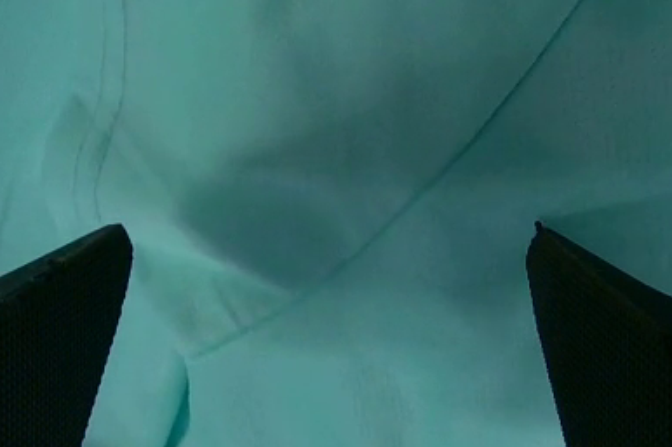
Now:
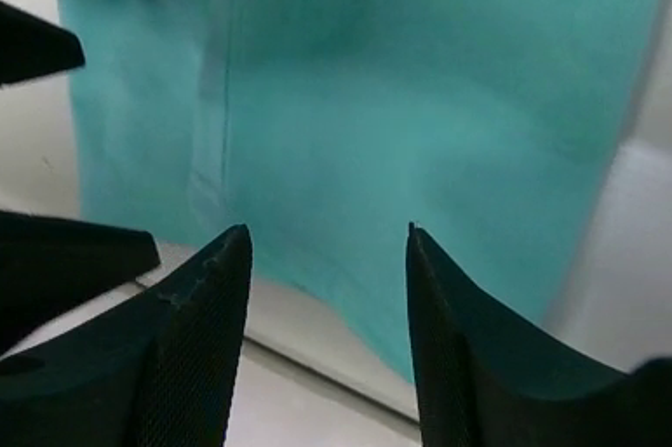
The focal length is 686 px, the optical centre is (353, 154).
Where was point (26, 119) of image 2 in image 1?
out of view
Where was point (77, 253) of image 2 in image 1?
moved
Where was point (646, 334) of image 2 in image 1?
out of view
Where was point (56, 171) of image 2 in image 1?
out of view
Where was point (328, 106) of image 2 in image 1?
out of view
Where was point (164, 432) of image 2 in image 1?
on the gripper
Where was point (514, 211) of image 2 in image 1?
out of view
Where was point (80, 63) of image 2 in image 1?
out of view
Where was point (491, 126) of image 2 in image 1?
out of view
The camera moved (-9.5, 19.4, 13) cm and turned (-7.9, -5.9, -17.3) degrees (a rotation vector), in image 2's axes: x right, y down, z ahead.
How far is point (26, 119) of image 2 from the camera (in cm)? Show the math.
Match in image 1: out of view, so can't triangulate
Estimated depth ≈ 30.7 cm
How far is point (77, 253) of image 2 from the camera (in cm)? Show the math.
Match in image 1: it moved, so can't triangulate
Estimated depth ≈ 15.3 cm
